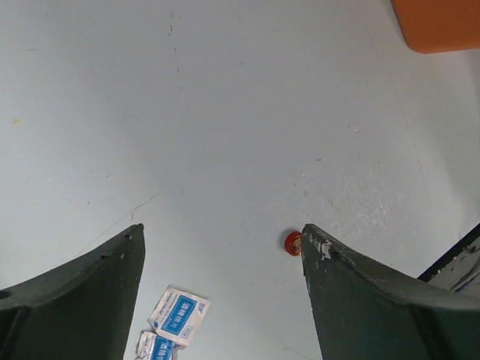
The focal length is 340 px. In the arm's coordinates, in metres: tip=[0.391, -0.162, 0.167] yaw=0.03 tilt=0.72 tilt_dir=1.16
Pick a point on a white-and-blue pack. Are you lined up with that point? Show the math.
White-and-blue pack: pixel (175, 321)
Going straight down, the gripper lands at: (159, 173)
Error right in the image ≈ 0.009 m
Error up in the image ≈ -0.148 m
Image right, in the arm's axes = (cos(yaw), sin(yaw)) = (cos(0.03), sin(0.03)) = (1.000, 0.030)
Image up, in the arm's axes = (-sin(yaw), cos(yaw)) = (-0.030, 1.000)
Move = error right × image right + error up × image up = 0.009 × (1.000, 0.030) + (-0.148) × (-0.030, 1.000) = (0.013, -0.148) m
New position = tip + move = (0.391, -0.162) + (0.013, -0.148) = (0.404, -0.310) m
Distance to move = √(0.013² + (-0.148)²) = 0.149 m
Lined up (within 0.02 m)? 0.149 ≥ 0.02, so no
